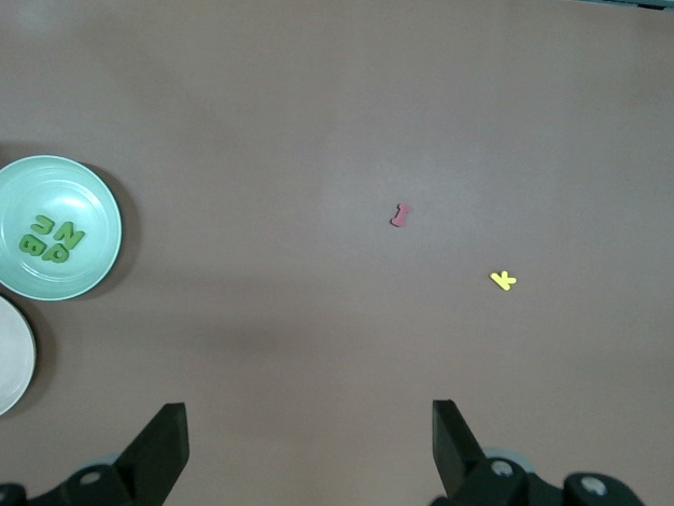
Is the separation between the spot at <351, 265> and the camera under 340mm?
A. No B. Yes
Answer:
A. No
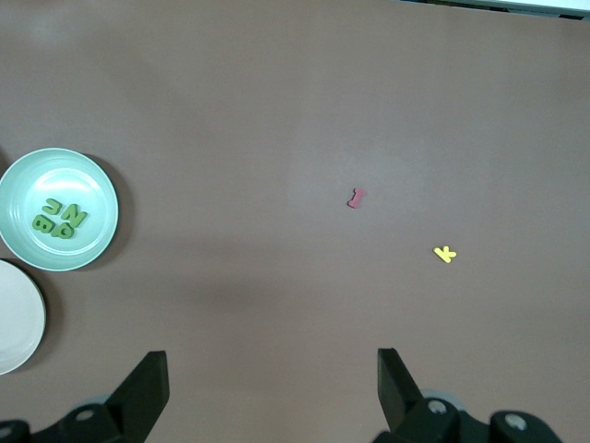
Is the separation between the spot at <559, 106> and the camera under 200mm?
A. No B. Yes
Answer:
A. No
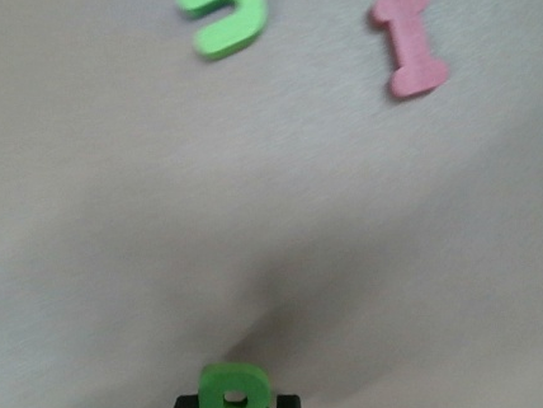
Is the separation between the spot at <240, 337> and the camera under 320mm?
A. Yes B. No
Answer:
A. Yes
